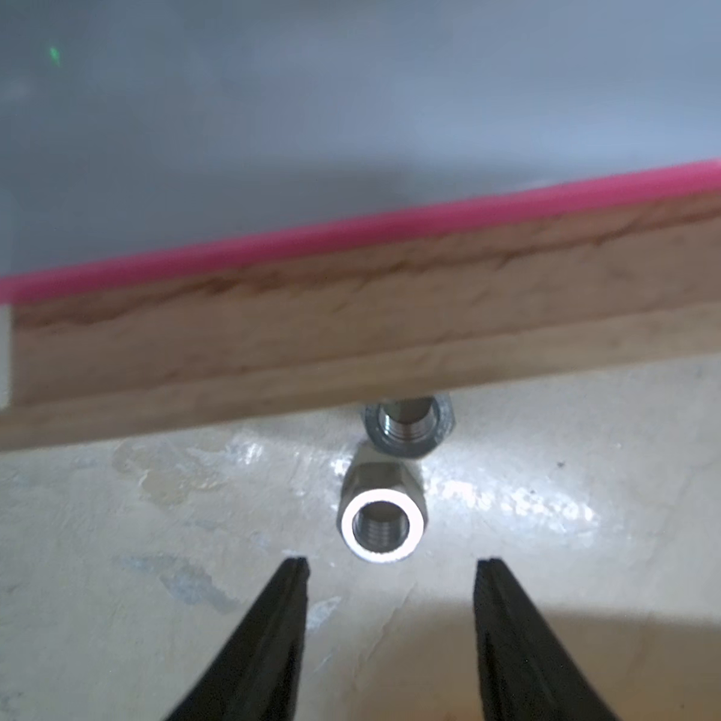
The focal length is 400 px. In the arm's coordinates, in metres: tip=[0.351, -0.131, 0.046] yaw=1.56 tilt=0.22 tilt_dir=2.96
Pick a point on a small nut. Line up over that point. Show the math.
Small nut: pixel (408, 426)
Spot straight below the gripper: (395, 510)
Error right in the image ≈ 0.004 m
Error up in the image ≈ 0.025 m
Image right, in the arm's axes = (cos(yaw), sin(yaw)) = (cos(1.56), sin(1.56)) = (0.011, 1.000)
Image up, in the arm's axes = (-sin(yaw), cos(yaw)) = (-1.000, 0.011)
Move = error right × image right + error up × image up = 0.004 × (0.011, 1.000) + 0.025 × (-1.000, 0.011) = (-0.025, 0.004) m
Goal = tip + move = (0.351, -0.131) + (-0.025, 0.004) = (0.326, -0.127) m
Distance to move = √((-0.025)² + 0.004²) = 0.025 m
Already lined up (within 0.02 m)? 0.025 ≥ 0.02, so no
